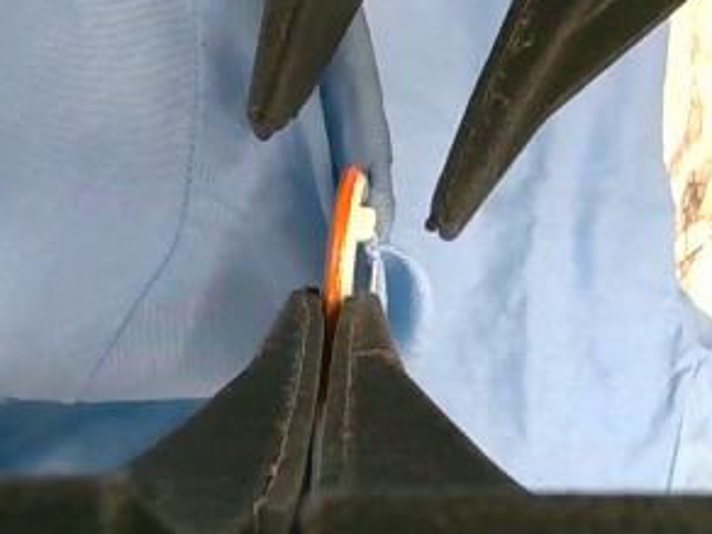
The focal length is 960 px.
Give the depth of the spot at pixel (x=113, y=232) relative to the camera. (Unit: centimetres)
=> about 18.3 cm
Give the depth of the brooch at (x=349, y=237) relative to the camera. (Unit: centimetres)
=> about 14.7 cm
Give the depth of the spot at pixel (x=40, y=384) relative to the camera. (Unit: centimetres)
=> about 17.6 cm
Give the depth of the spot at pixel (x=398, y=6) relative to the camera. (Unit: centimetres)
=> about 35.7 cm
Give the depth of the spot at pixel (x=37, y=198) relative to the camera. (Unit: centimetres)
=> about 19.0 cm
